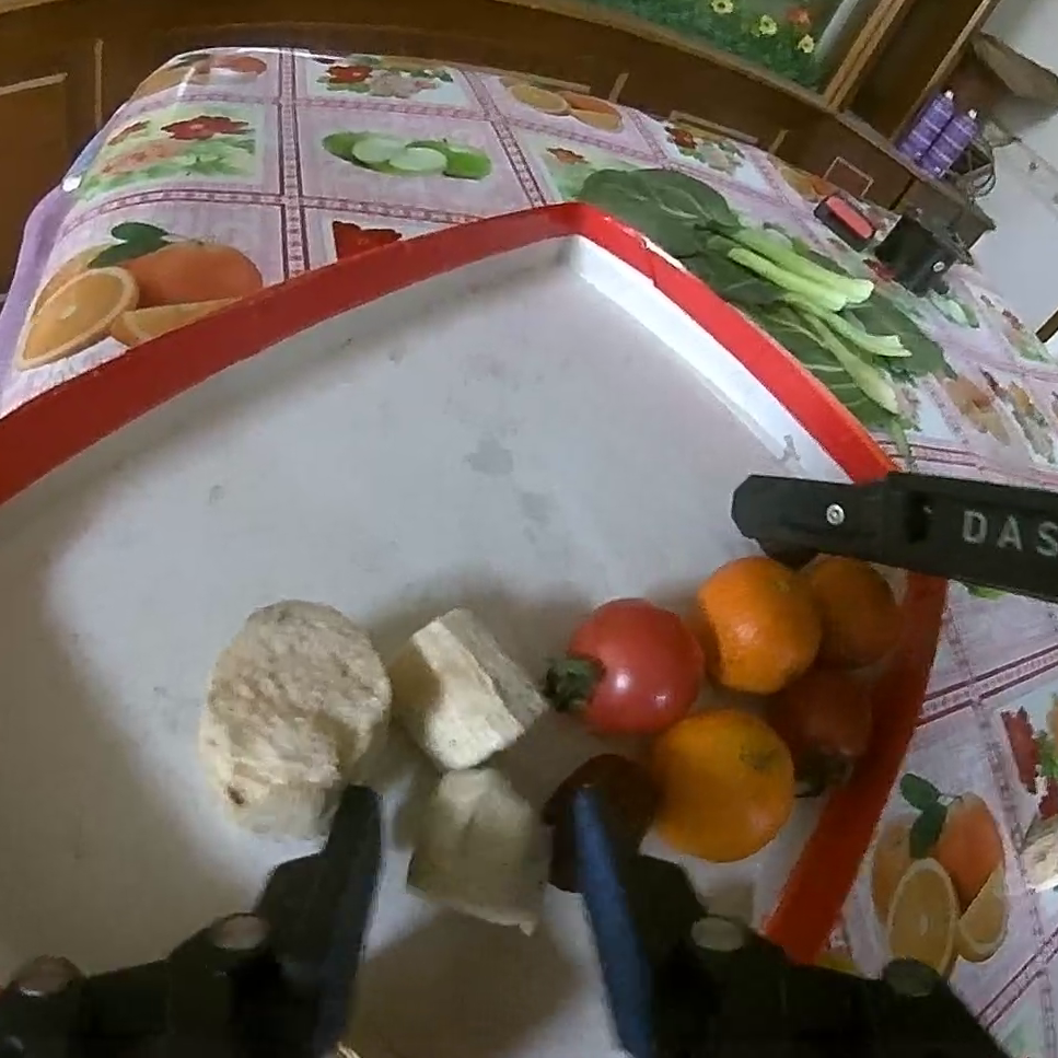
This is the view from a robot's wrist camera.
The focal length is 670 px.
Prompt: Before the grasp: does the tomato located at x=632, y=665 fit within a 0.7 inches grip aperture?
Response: no

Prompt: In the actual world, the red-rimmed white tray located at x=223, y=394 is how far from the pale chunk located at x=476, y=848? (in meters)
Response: approximately 0.131 meters

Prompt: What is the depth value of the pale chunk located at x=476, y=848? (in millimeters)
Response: approximately 109 millimeters

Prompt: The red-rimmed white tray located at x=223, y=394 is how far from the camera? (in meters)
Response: approximately 0.162 meters

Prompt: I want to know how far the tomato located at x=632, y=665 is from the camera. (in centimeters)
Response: approximately 14.0 centimeters

